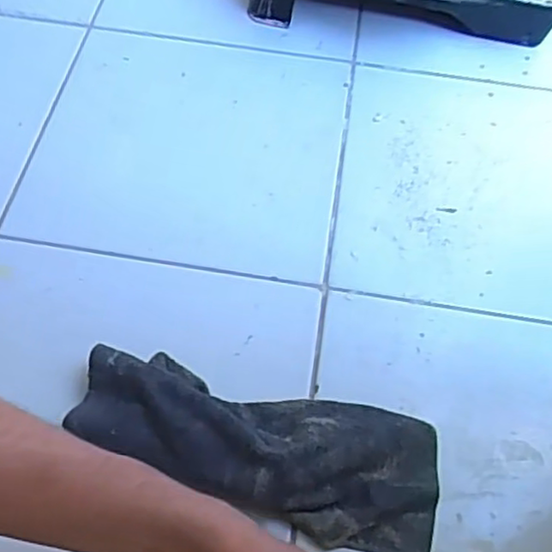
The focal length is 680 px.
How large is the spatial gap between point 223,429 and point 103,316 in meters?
0.159

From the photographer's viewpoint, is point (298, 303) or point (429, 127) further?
point (429, 127)

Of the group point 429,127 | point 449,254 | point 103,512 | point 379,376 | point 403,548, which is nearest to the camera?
point 103,512

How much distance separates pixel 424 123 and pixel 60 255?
38.8cm

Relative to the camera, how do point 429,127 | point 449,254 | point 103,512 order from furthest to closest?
point 429,127
point 449,254
point 103,512

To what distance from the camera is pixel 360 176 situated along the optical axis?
26.31 inches

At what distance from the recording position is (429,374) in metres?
0.555

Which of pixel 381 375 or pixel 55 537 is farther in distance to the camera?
pixel 381 375

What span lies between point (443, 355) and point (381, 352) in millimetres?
51

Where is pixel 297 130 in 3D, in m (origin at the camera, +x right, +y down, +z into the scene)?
(0.022, -0.146, 0.688)

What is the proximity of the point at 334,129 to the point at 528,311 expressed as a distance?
0.260m

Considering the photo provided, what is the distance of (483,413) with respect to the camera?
537 mm

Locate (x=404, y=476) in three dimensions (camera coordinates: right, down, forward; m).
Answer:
(0.095, 0.148, 0.504)

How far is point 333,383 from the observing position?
0.539 metres

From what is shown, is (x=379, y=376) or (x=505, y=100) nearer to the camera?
(x=379, y=376)

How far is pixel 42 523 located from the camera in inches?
12.51

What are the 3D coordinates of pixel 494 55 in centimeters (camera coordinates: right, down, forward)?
(24.3, -24.6, 77.7)

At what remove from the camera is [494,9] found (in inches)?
29.33

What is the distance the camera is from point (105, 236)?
611mm

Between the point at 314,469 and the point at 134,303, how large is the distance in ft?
0.699

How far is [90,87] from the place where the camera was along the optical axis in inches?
28.78

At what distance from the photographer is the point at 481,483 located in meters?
0.507

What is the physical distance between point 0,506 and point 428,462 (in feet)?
1.045
